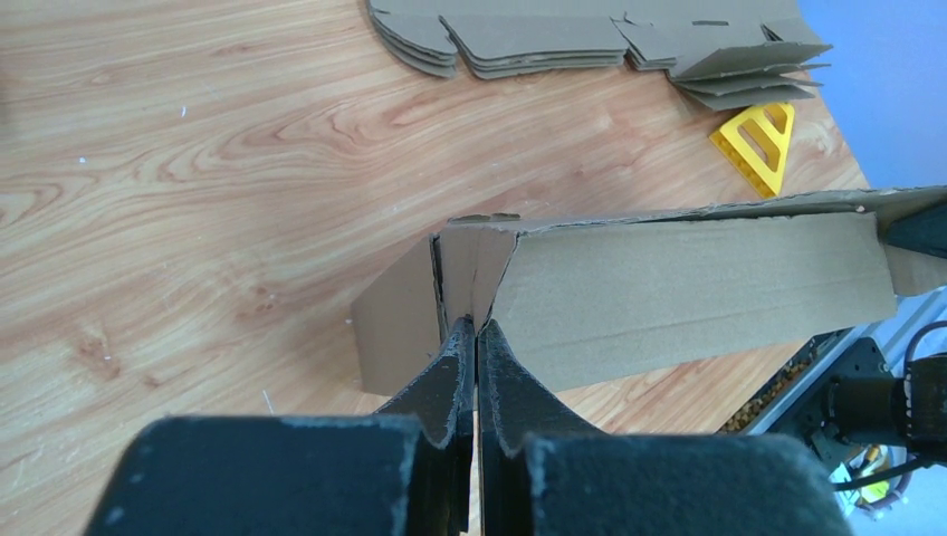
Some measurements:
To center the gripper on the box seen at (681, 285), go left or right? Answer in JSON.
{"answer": "right"}
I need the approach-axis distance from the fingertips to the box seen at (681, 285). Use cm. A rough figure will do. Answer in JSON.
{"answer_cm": 4}
